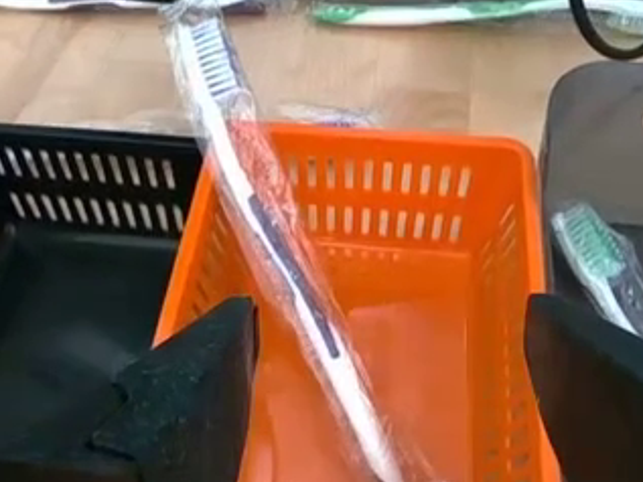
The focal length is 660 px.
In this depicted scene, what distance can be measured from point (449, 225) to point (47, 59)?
0.229 meters

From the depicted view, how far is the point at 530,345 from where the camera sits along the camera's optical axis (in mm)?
105

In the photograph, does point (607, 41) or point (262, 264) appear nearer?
point (262, 264)

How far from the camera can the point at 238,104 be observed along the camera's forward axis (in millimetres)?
218

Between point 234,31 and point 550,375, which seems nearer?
point 550,375

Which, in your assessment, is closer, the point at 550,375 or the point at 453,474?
the point at 550,375

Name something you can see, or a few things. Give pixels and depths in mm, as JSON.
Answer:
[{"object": "orange bin", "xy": [483, 189], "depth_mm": 237}]

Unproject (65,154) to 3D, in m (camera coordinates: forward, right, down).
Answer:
(0.245, -0.096, -0.032)

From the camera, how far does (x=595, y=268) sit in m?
0.242

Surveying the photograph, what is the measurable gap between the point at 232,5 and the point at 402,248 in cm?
17.5

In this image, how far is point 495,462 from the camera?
20.3 centimetres

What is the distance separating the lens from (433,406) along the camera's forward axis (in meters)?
0.235

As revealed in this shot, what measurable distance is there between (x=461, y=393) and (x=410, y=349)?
0.079ft

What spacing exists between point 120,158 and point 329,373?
11.3cm

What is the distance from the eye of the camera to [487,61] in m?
0.327

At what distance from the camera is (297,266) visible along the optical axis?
0.207 m

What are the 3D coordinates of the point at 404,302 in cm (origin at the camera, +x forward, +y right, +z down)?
(25.6, 3.2, 2.4)

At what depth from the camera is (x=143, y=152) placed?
0.787ft
